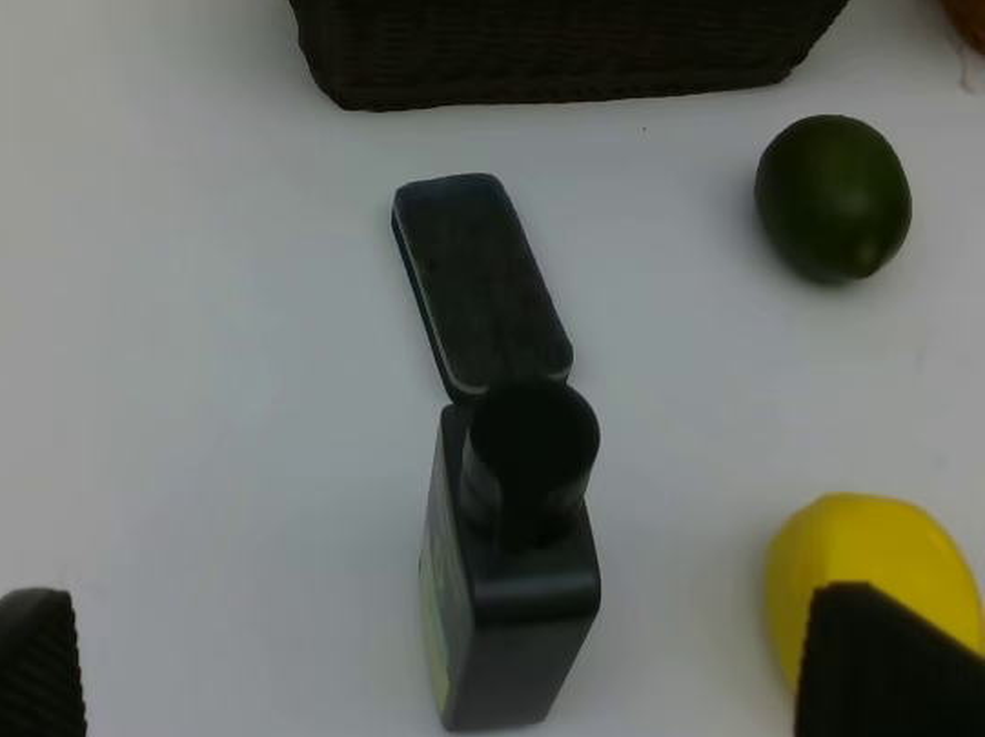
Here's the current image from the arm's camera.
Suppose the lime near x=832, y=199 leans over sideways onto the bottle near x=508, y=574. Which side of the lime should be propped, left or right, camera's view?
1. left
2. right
1
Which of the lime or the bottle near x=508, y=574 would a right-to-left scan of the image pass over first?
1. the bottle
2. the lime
2
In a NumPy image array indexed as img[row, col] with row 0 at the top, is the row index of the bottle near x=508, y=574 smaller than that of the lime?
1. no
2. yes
1
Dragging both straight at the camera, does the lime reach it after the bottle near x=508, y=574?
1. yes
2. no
1
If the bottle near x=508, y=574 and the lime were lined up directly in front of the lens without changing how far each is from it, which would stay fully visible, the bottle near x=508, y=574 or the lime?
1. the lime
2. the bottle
2
